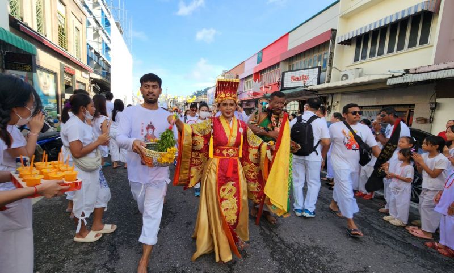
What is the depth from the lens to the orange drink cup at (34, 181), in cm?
139.4
